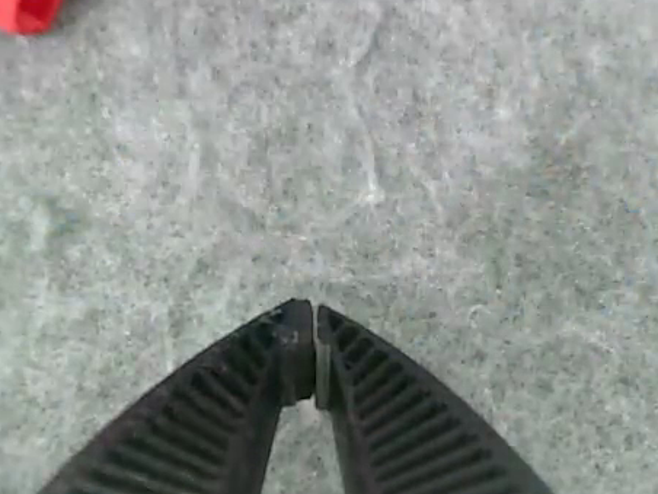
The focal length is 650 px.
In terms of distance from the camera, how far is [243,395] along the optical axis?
0.105 meters

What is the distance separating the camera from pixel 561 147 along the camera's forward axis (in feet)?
0.487

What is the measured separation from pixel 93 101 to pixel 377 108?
5.9cm

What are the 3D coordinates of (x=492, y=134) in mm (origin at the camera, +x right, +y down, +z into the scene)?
(37, -25, 146)

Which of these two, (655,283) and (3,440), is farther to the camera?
(655,283)

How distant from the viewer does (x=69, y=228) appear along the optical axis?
13.3 cm

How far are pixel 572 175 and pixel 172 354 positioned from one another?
3.80 inches

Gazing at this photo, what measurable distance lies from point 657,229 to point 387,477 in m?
0.101

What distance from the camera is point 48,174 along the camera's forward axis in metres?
0.132

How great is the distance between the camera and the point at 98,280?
134 millimetres

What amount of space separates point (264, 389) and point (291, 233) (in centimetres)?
4.2

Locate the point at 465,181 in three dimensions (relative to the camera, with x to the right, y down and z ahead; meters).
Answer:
(0.030, -0.015, 0.145)

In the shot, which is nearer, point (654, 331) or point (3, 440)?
point (3, 440)

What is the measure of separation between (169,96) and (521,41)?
0.261 feet

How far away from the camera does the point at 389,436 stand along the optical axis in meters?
0.095

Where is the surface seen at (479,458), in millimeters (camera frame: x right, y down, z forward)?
(21, 29, 91)

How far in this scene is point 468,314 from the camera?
0.145 m

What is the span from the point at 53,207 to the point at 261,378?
0.058m

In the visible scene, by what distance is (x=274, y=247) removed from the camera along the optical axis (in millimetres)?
139

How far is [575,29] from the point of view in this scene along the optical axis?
149mm
